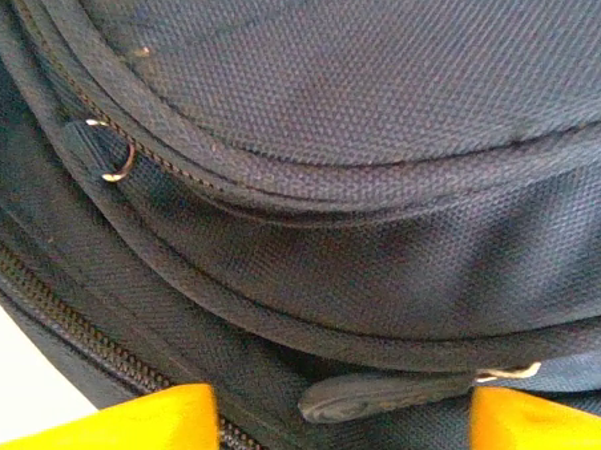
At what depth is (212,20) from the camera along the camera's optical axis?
9.1 centimetres

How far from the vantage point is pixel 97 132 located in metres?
0.11

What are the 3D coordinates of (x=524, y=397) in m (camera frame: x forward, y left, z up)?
(0.082, -0.036, -0.028)

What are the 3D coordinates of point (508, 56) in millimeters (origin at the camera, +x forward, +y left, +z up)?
(81, -33, 27)

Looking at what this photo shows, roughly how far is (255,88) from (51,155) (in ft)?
0.20

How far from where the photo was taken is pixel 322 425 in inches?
4.64

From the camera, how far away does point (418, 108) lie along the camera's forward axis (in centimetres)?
8.5

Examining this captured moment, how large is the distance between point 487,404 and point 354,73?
58 millimetres

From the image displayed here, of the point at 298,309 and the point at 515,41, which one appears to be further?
the point at 298,309

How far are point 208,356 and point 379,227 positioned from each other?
0.05 meters

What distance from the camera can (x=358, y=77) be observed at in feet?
0.28

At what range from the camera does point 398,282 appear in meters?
0.10

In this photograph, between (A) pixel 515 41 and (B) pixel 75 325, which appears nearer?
(A) pixel 515 41

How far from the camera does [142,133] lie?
93mm

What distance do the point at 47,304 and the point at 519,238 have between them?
0.10 meters

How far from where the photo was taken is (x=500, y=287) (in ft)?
0.31

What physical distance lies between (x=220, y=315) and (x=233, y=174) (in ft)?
0.12

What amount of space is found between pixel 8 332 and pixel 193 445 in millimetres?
89

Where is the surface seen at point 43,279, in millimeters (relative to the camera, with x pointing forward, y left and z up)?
(127, 60, -13)

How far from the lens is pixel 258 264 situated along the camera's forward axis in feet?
0.36

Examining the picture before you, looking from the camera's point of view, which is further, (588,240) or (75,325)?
(75,325)
